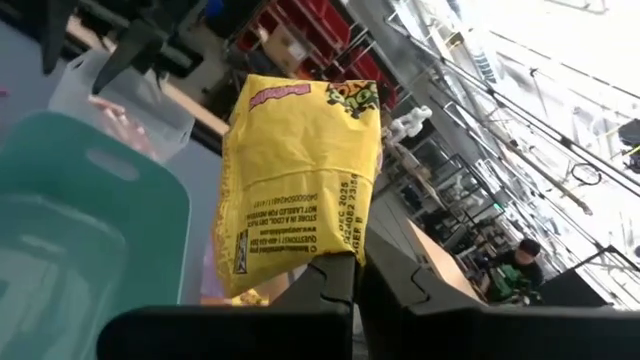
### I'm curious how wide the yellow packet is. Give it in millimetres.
48

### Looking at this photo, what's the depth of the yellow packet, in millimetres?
93

